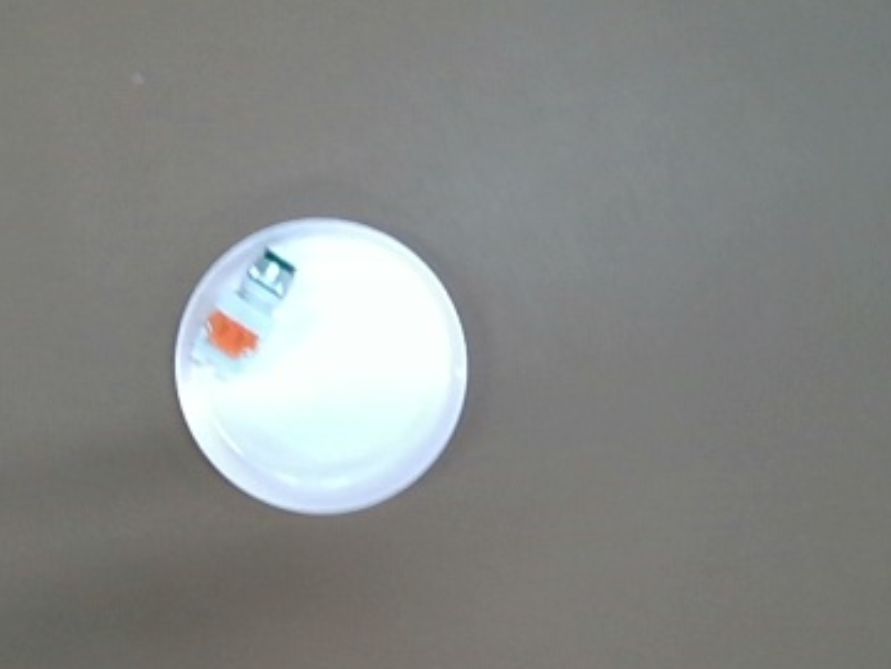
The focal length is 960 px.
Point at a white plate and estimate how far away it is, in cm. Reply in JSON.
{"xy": [341, 408], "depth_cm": 62.1}
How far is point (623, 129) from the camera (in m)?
0.594
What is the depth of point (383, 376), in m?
0.617
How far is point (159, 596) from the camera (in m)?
0.640
